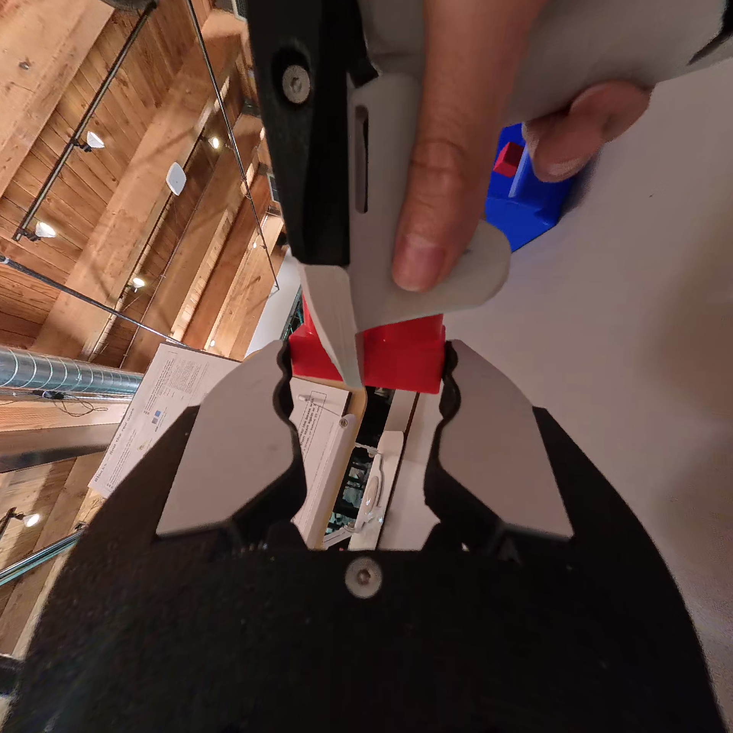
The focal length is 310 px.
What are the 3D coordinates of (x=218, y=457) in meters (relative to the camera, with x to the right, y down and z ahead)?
(-0.035, 0.022, 0.073)

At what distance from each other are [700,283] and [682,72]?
0.317 feet

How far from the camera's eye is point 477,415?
0.280 feet

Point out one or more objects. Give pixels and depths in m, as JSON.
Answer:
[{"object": "blue box", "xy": [523, 198], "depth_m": 0.241}]

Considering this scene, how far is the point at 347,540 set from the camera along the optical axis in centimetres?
170.2

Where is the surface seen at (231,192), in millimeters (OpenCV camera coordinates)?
(-1993, -2568, 4541)

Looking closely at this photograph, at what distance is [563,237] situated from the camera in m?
0.249

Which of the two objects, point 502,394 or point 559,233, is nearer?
point 502,394

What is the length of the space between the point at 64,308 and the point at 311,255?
3.903 meters

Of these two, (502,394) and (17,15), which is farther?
(17,15)

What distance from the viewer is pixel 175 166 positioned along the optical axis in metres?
3.102

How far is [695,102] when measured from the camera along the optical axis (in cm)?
17.1

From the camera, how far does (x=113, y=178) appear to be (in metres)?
2.986

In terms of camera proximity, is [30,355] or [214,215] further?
[214,215]

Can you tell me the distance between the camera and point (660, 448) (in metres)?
0.130

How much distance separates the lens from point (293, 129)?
2.48 inches

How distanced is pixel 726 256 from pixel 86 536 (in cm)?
23.0

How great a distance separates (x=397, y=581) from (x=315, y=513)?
1.221ft
